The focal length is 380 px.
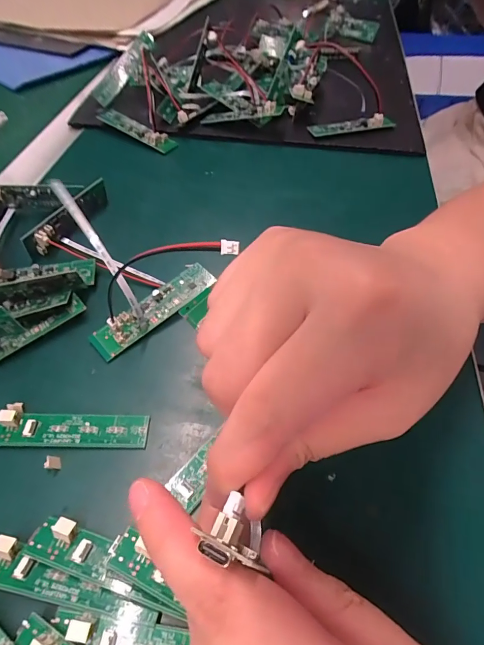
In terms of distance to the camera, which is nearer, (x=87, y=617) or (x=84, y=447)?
(x=87, y=617)

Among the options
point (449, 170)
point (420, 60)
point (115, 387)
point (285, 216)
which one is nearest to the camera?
point (115, 387)

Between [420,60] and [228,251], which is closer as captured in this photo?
[228,251]

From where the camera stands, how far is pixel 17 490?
18.5 centimetres

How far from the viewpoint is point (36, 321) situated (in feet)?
0.772

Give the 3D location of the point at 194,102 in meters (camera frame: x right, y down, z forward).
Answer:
(-0.051, -0.235, 0.404)

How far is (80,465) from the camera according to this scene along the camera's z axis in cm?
19.2

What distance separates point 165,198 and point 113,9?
33.97 inches

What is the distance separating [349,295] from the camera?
0.095m

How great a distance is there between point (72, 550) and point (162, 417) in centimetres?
7.1

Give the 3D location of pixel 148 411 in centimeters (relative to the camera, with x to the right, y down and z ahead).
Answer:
(-5.2, 4.9, 20.9)

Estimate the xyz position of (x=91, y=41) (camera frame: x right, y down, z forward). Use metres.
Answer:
(-0.210, -0.391, 0.526)

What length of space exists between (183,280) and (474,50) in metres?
1.228

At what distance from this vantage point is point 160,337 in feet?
0.774

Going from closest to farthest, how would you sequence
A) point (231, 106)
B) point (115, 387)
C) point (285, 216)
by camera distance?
point (115, 387) → point (285, 216) → point (231, 106)

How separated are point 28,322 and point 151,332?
7.6 centimetres

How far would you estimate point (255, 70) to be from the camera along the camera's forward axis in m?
0.444

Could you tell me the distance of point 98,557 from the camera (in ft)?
0.539

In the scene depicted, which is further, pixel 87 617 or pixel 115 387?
pixel 115 387

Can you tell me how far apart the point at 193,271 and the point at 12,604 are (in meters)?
0.192

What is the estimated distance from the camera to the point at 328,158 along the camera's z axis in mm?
365

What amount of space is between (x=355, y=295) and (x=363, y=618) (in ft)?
0.280

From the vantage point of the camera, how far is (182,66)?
17.09 inches
